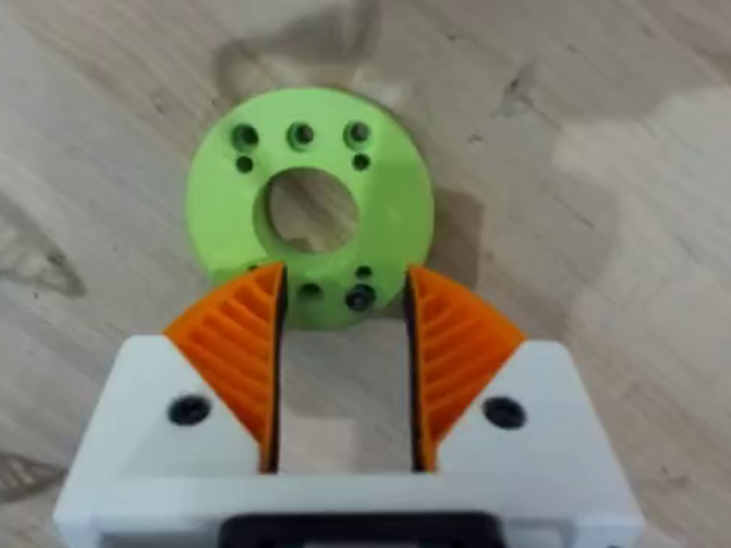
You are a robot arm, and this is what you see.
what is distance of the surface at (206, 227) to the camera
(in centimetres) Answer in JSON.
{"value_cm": 20.3}
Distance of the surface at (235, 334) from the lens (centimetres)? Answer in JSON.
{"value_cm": 15.4}
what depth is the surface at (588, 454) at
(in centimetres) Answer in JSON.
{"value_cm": 11.6}
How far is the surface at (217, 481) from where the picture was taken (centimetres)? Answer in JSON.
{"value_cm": 10.6}
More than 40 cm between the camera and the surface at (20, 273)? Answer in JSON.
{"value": false}
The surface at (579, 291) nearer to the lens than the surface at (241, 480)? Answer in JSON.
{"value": false}
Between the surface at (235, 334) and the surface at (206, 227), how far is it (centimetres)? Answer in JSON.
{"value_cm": 6.3}
